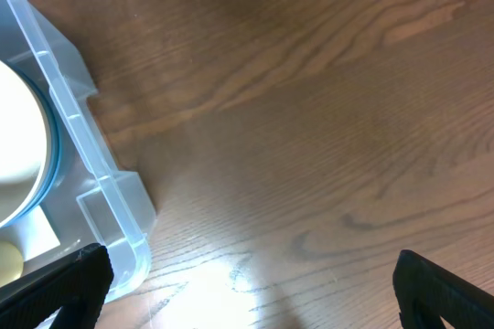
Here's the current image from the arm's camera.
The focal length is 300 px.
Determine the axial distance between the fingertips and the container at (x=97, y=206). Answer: approx. 8.6 inches
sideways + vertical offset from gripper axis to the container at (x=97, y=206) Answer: 7.0 inches left, 4.6 inches down
